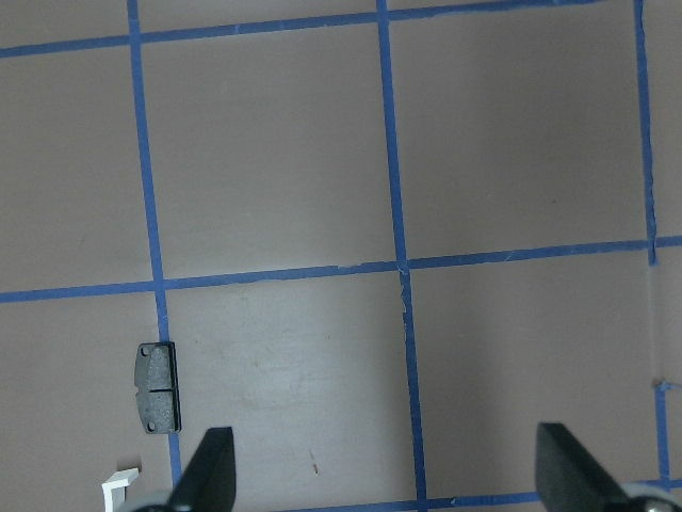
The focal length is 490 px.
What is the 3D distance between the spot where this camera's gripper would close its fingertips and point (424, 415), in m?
0.346

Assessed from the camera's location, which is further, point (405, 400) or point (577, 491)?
point (405, 400)

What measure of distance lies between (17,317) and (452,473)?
45.5 cm

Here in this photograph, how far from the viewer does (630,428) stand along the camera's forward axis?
1.590ft

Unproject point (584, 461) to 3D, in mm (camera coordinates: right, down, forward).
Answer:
(59, 50, 121)

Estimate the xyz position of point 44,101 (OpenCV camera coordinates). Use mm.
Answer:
(-290, -151, 477)

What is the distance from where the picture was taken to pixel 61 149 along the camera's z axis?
479 millimetres

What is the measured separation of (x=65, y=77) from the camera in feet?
1.563

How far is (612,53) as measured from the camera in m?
0.471

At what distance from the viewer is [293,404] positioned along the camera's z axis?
1.597 ft

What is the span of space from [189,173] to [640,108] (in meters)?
0.439

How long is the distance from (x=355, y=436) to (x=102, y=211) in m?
0.331

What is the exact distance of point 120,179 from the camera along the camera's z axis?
480 mm

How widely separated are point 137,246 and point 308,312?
17.8 centimetres

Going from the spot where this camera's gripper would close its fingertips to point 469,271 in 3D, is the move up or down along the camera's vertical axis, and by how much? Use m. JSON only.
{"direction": "up", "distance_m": 0.044}

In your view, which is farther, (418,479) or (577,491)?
(418,479)

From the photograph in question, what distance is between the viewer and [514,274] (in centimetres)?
48.0

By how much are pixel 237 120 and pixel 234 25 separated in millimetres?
90

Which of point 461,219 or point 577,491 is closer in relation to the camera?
point 577,491

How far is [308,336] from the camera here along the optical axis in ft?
1.588

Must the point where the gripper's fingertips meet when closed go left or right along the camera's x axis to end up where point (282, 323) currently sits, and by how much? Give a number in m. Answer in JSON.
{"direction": "left", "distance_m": 0.072}

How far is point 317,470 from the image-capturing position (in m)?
0.489

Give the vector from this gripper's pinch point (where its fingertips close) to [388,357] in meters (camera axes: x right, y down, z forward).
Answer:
(0.031, 0.040, 0.324)

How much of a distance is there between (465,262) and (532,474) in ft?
0.720

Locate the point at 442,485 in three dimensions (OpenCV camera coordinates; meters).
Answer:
(0.098, 0.225, 0.488)
